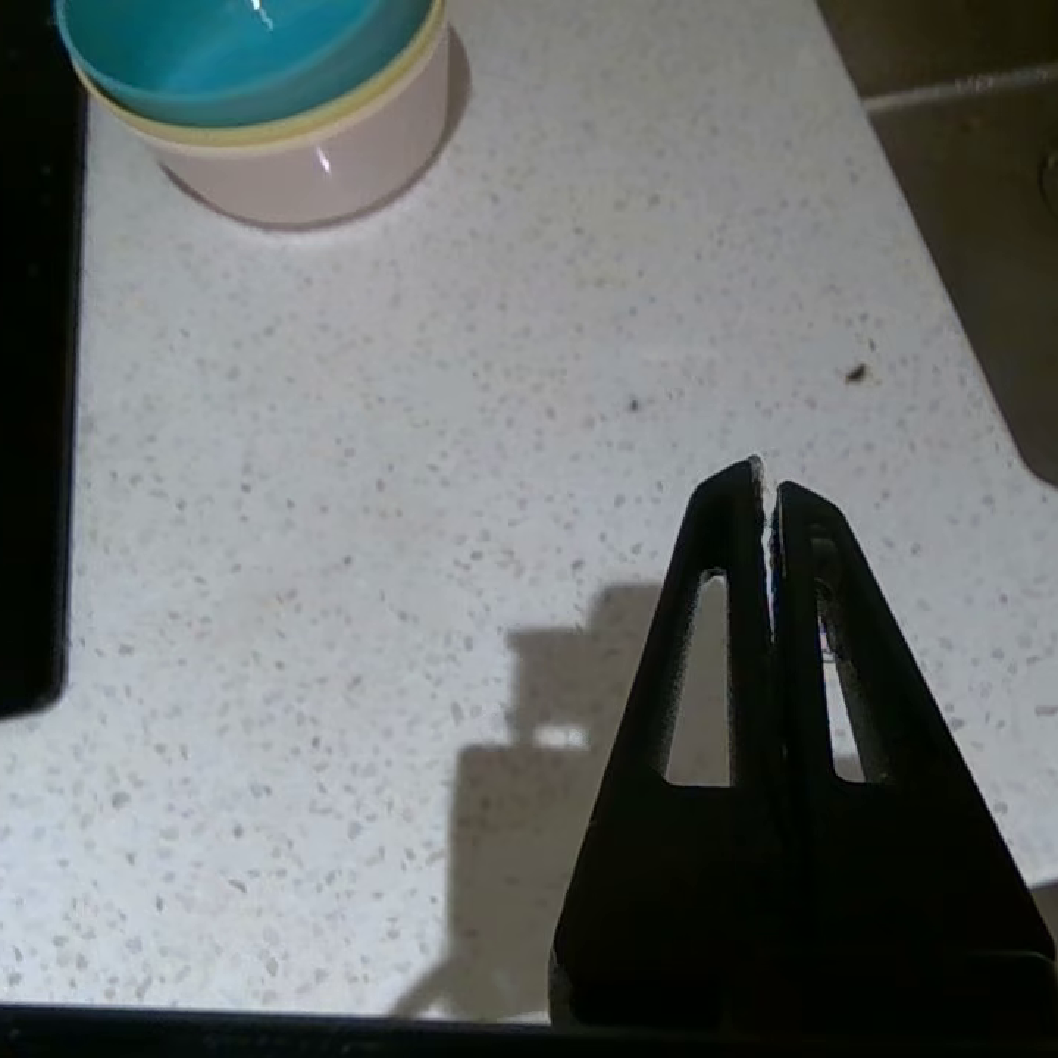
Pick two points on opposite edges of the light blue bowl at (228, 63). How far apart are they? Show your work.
Physical size ≈ 9.7 cm
Opposite edges: (77, 63), (387, 63)
Apparent size = 387 − 77 = 310 px
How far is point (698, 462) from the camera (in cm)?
30.5
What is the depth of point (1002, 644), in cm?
27.5
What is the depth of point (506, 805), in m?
0.27
